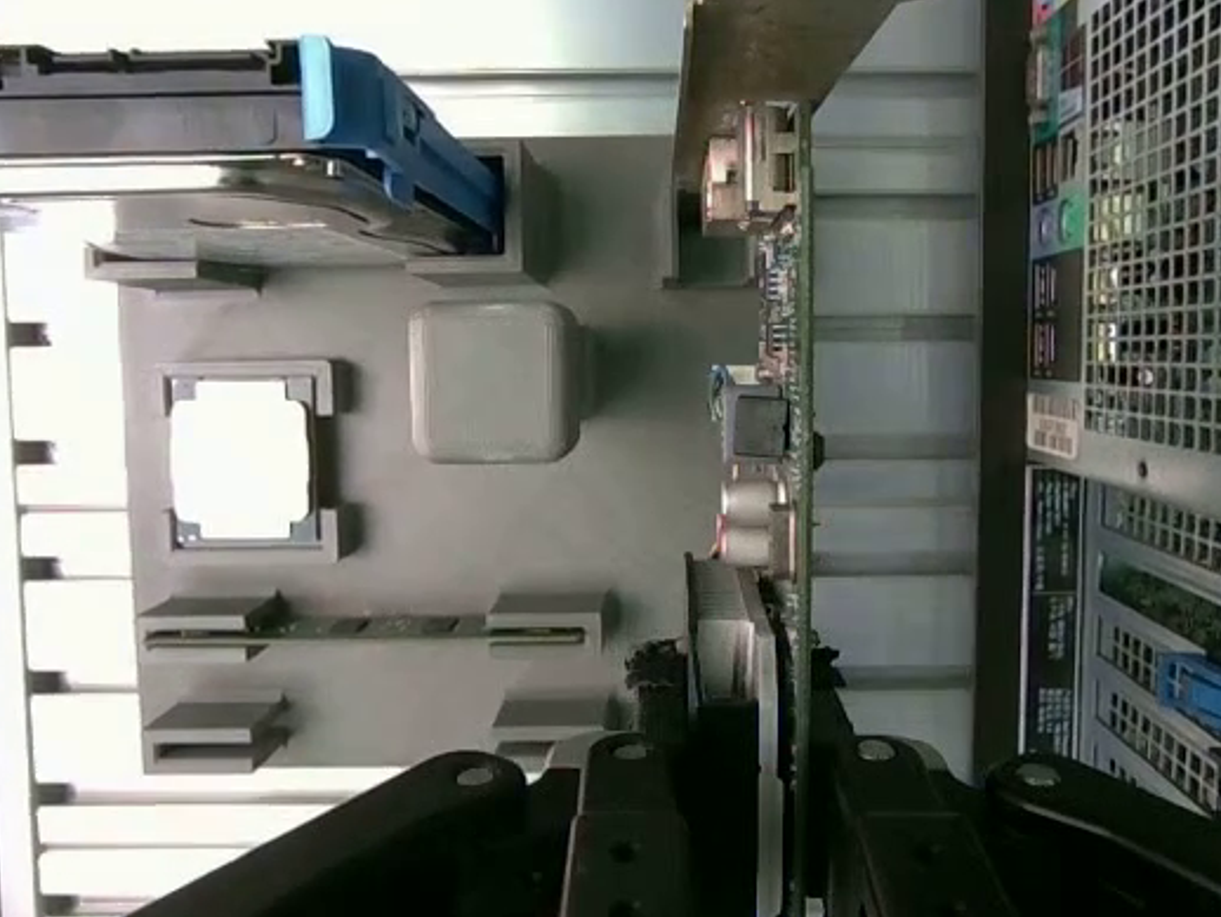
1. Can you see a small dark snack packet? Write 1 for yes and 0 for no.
0
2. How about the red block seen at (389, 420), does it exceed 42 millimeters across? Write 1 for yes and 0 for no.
This image doesn't seem to have a red block in it.
